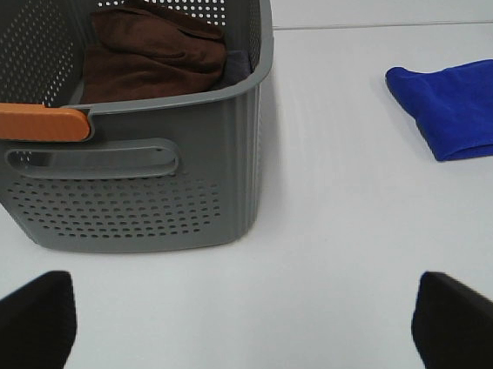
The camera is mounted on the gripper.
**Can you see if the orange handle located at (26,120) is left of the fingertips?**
Yes

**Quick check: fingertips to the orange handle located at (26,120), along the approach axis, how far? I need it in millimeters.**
165

